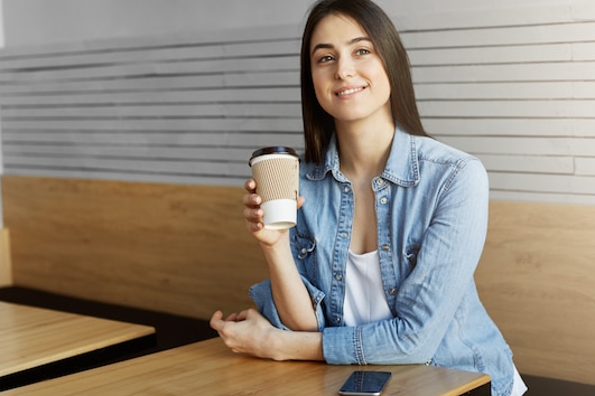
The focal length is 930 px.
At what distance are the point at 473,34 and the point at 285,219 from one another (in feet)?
3.86

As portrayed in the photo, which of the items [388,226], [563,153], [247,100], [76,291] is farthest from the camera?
[76,291]

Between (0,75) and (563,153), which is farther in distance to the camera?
(0,75)

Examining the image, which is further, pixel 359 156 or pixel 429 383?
pixel 359 156

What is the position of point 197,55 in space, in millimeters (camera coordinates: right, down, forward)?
(-355, -509, 3316)

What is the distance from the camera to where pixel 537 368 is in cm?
258

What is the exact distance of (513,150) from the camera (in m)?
2.60

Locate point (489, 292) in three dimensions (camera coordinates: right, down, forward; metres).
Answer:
(0.54, 0.27, 2.64)

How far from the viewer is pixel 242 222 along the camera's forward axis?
3.19m

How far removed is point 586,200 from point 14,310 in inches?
61.8

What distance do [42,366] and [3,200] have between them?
7.05ft

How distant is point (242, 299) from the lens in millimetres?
3233

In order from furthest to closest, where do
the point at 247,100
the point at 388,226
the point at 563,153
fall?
1. the point at 247,100
2. the point at 563,153
3. the point at 388,226

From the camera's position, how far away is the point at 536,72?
2535mm

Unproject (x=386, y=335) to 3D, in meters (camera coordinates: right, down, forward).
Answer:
(0.17, 0.27, 1.81)

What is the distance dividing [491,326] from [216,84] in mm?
1597

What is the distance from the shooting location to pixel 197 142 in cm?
338

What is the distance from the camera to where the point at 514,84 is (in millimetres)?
2580

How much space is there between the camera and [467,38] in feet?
8.67

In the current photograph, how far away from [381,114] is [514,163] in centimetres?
73

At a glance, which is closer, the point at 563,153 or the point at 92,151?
the point at 563,153

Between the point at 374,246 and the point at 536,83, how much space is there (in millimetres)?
846

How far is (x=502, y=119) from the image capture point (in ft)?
8.57
